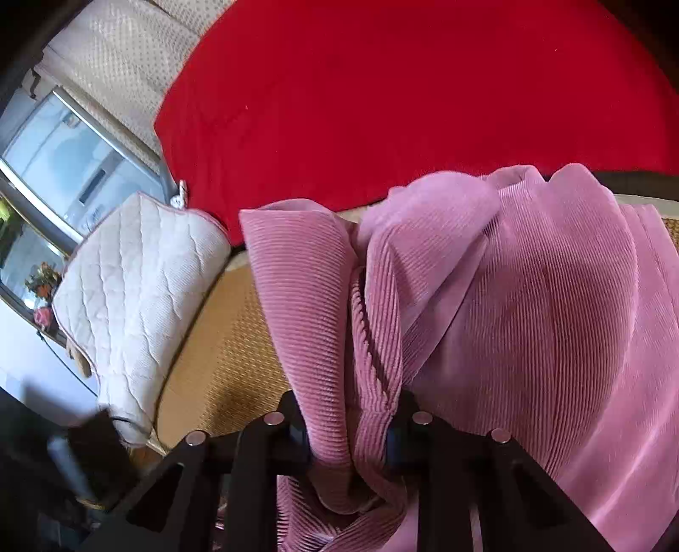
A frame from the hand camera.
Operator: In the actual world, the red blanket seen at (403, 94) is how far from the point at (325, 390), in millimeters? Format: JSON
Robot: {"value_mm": 301}
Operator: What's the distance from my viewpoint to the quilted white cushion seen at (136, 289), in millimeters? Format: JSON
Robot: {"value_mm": 515}
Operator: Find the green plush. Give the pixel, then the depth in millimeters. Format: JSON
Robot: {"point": null, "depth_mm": null}
